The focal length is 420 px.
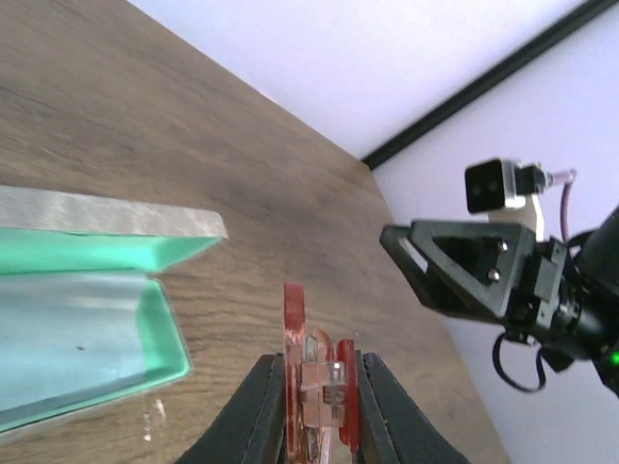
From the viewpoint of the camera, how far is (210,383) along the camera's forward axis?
0.278 metres

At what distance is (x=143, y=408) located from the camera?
233 mm

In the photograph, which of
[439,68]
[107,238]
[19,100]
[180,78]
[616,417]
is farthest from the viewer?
[439,68]

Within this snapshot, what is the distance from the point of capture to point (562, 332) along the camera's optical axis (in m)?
0.309

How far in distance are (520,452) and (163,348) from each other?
26.76 inches

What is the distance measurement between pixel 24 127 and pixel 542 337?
1.291 ft

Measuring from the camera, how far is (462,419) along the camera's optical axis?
582 millimetres

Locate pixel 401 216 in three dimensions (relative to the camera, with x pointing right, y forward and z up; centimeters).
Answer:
(19.8, 89.4, 3.3)

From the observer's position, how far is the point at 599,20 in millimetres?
752

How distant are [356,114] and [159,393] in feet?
2.190

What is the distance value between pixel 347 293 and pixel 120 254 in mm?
332

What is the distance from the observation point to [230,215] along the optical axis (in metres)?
0.402

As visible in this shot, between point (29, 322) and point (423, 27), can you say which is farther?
point (423, 27)

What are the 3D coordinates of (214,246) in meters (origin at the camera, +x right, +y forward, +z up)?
(-0.081, 0.357, -0.012)

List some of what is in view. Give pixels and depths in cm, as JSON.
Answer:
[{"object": "open case", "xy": [68, 318], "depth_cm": 21.9}, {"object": "sunglasses", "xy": [295, 329], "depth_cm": 8.5}]

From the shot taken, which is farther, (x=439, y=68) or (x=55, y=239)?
(x=439, y=68)

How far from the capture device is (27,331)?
0.659 ft

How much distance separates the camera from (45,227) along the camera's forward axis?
153mm
